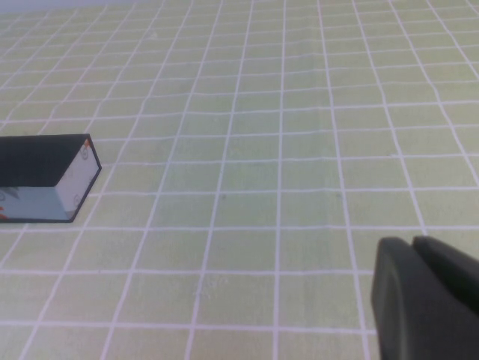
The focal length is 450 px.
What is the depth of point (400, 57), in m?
0.510
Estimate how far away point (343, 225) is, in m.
0.327
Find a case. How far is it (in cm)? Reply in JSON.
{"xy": [45, 160], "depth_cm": 35.9}
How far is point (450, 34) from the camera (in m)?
0.538
